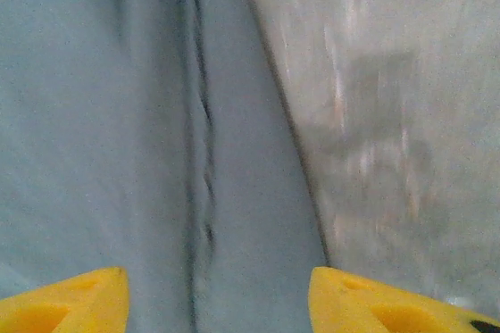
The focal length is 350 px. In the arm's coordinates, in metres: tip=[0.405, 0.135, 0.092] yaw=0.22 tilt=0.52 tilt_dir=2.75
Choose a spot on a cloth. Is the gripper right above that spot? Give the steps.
Cloth: at (241, 209)
Spot straight below the gripper: (285, 208)
Error right in the picture ~ -0.021 m
Error up in the picture ~ -0.002 m
Picture right, in the arm's axes = (cos(yaw), sin(yaw)) = (cos(0.22), sin(0.22)) = (0.976, 0.218)
Picture up, in the arm's axes = (-sin(yaw), cos(yaw)) = (-0.218, 0.976)
Move = error right * picture right + error up * picture up = -0.021 * (0.976, 0.218) + (-0.002) * (-0.218, 0.976) = (-0.020, -0.007) m
Goal = tip + move = (0.405, 0.135) + (-0.020, -0.007) = (0.385, 0.128) m
Distance to move = sqrt((-0.020)**2 + (-0.007)**2) = 0.021 m
Lined up (within 0.02 m)? 0.021 >= 0.02, so no
